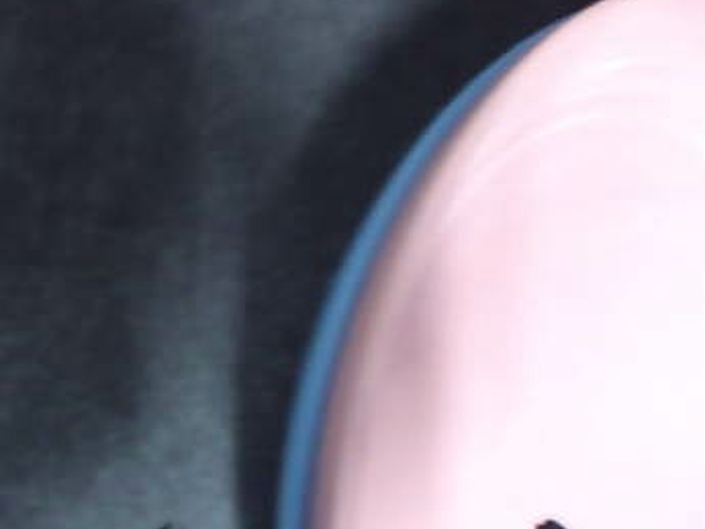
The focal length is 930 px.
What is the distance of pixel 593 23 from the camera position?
173 mm

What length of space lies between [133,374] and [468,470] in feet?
0.226

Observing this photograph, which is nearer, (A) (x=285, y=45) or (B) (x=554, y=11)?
(A) (x=285, y=45)

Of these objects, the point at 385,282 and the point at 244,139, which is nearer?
the point at 385,282

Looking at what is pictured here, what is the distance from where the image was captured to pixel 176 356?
6.11 inches

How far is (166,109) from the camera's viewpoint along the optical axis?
0.156 meters

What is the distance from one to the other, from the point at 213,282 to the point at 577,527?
3.85 inches

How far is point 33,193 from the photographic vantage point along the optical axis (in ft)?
0.470

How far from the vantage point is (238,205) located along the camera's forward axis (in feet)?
0.534

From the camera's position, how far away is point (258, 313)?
164 mm

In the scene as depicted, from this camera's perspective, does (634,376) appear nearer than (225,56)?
No

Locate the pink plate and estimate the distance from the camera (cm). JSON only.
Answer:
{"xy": [630, 393], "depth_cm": 20.8}

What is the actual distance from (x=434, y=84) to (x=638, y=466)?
9.8 cm

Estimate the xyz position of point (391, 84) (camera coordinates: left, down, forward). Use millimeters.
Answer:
(-7, -34, 182)

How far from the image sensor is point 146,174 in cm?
15.3

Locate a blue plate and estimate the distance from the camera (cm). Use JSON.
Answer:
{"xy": [295, 454], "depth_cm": 13.6}

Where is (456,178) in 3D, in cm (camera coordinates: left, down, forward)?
(-1.7, -1.4, 15.0)

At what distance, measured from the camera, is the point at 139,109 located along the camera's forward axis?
0.153 metres

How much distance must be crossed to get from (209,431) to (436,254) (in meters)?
0.053
